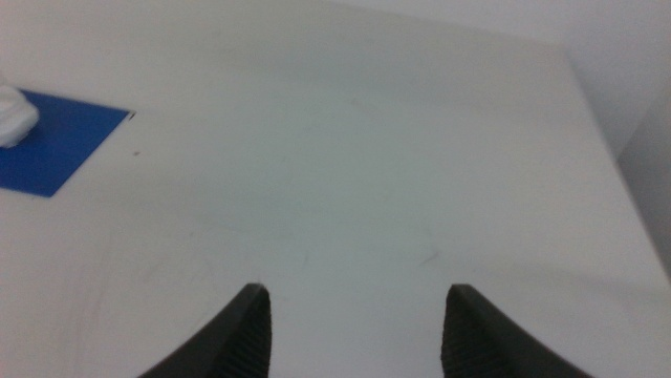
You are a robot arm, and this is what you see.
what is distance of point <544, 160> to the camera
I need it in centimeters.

40.7 cm

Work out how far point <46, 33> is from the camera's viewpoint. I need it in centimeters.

45.5 cm

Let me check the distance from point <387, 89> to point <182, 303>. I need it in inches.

11.6 in

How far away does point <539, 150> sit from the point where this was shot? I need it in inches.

16.4 in

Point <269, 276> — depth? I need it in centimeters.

27.7 cm

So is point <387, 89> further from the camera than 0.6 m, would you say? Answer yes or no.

No

